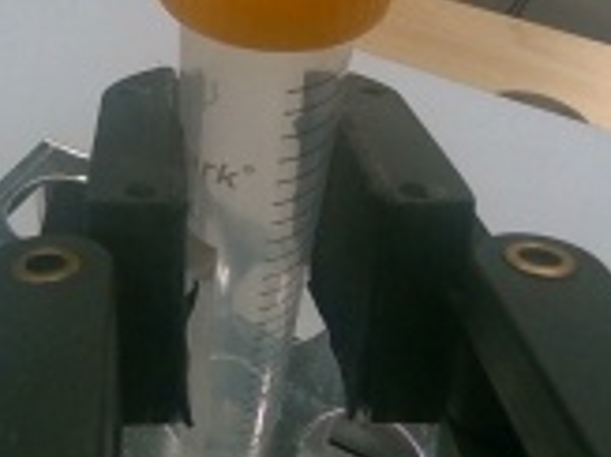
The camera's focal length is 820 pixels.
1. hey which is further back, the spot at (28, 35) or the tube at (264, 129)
spot at (28, 35)
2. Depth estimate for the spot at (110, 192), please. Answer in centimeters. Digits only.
7.0
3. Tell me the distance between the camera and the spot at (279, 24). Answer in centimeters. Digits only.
5.9
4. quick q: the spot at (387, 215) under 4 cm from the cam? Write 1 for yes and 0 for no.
0
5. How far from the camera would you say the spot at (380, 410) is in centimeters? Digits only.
8.5
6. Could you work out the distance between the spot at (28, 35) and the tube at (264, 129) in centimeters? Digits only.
28.2
